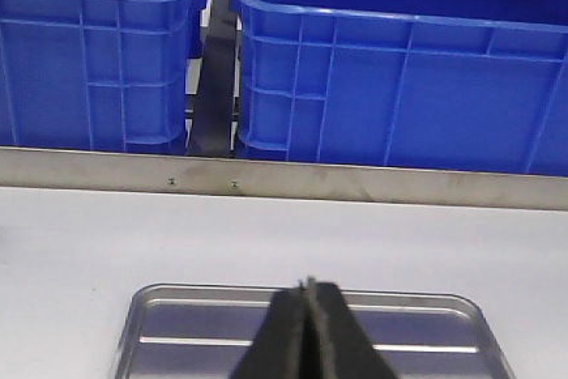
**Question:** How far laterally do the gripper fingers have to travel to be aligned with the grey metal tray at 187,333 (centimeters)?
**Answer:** Around 7.3cm left.

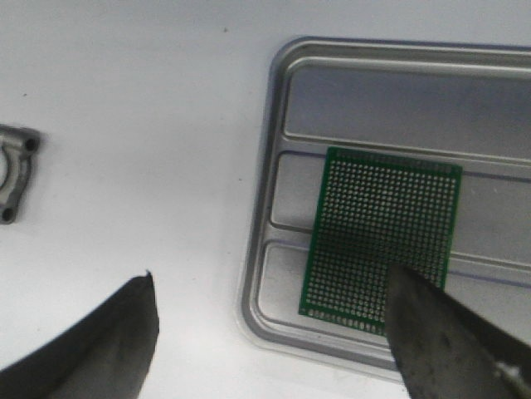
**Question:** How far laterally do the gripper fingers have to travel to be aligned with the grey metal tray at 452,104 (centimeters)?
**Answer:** Around 8.4cm right.

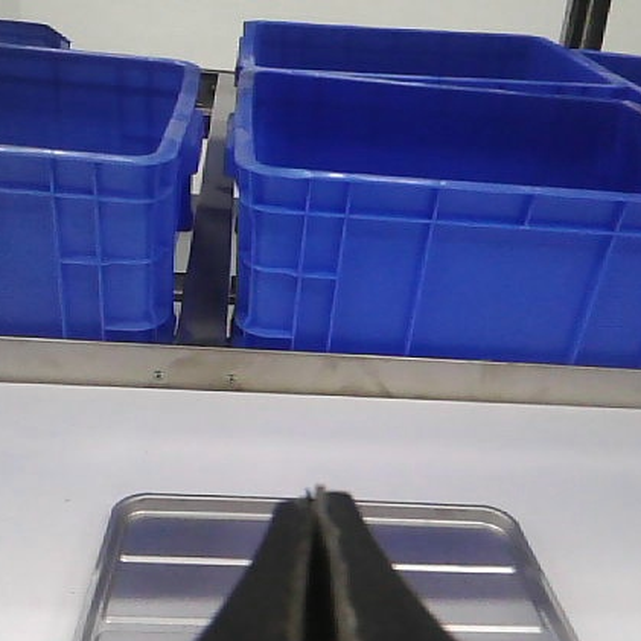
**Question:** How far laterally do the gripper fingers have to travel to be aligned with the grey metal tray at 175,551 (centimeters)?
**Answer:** Around 7.3cm left.

